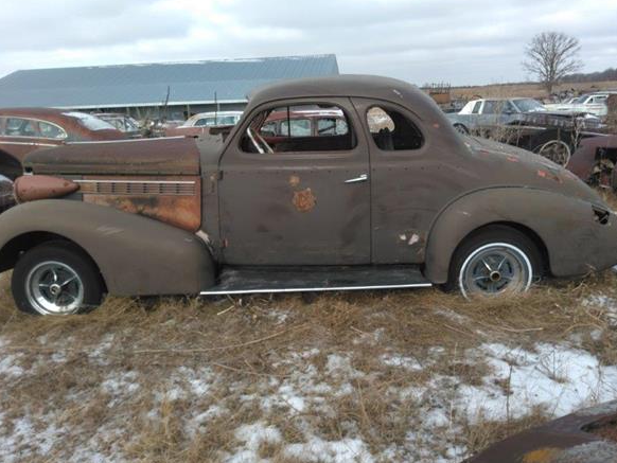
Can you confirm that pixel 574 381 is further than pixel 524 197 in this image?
No

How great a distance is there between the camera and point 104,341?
3.70 meters

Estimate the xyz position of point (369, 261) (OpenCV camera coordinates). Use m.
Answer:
(0.50, 0.24, 4.07)

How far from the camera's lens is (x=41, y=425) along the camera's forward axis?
2.83 meters

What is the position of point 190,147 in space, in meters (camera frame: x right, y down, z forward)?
(-1.00, -0.71, 4.20)

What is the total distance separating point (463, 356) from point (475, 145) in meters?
1.96

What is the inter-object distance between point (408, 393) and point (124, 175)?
2.84m

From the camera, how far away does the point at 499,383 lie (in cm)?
300

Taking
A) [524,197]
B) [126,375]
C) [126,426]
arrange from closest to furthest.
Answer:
[126,426]
[126,375]
[524,197]

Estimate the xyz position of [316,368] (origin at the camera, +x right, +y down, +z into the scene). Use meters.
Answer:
(0.05, 0.89, 3.24)

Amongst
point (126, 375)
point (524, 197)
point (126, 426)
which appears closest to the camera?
point (126, 426)

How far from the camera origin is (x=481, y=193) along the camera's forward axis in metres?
3.90

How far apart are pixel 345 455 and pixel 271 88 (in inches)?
113

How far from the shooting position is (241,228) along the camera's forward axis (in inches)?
159

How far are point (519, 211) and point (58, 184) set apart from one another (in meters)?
3.77

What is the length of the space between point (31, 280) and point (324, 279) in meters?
2.37

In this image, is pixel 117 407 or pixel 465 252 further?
pixel 465 252

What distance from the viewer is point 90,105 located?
3730 centimetres

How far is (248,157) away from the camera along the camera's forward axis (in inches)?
156

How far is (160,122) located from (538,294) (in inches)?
872

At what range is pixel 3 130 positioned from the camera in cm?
1019

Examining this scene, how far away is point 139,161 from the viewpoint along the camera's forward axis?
13.5 ft
